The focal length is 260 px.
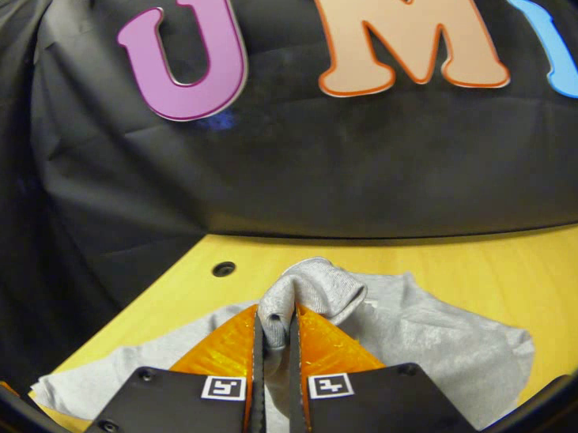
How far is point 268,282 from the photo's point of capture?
1.555 feet

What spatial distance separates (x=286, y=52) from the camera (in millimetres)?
335

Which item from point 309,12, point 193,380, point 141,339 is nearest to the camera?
point 193,380

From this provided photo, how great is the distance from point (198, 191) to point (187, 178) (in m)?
0.04

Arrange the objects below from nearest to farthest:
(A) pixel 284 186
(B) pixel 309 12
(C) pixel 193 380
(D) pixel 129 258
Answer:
(C) pixel 193 380 < (B) pixel 309 12 < (A) pixel 284 186 < (D) pixel 129 258

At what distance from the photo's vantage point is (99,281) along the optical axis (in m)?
0.69

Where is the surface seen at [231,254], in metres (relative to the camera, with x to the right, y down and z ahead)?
(-0.134, 0.101, 0.581)

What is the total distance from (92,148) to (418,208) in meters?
0.81

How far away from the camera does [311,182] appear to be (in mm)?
505

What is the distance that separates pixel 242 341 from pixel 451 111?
47.5 cm

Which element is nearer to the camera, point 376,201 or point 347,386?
point 347,386

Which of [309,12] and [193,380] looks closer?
[193,380]

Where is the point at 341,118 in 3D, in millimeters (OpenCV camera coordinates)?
(93, -192, 405)

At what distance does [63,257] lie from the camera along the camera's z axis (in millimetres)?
572

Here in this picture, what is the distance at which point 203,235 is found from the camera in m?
0.67

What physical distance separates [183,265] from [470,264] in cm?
62.7

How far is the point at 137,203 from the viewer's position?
1.945ft

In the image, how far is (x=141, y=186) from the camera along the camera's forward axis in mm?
572

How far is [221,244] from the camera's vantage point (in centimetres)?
62.4

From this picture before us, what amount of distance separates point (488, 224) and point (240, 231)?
615mm

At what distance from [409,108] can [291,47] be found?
0.23m

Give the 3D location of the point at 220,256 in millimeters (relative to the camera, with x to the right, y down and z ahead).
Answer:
(-161, 108, 577)
